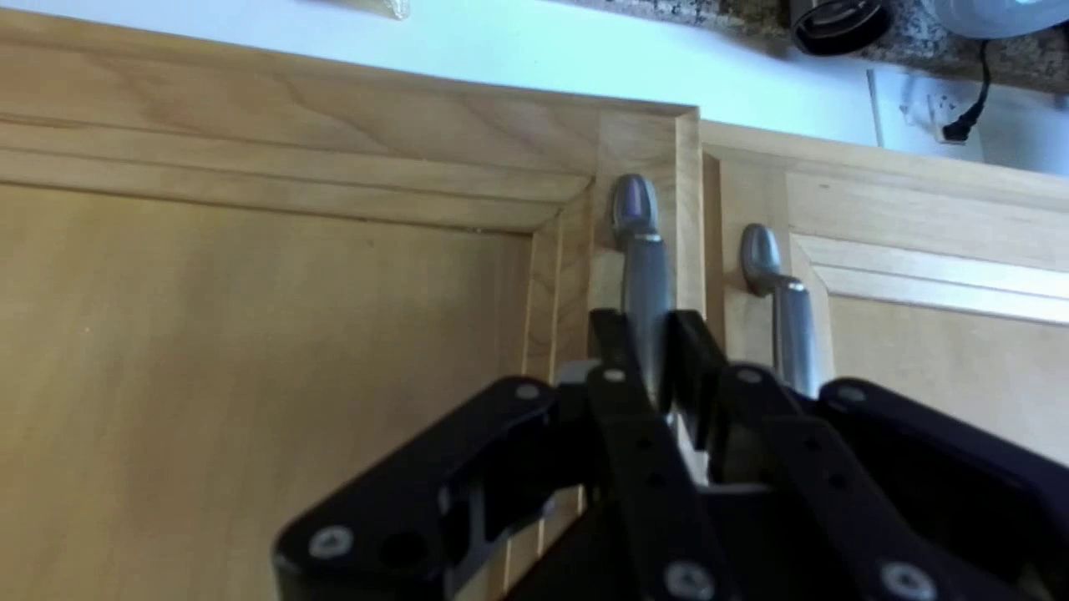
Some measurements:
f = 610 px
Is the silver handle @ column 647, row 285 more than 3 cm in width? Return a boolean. False
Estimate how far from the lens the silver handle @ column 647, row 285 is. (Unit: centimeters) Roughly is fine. ~17 cm
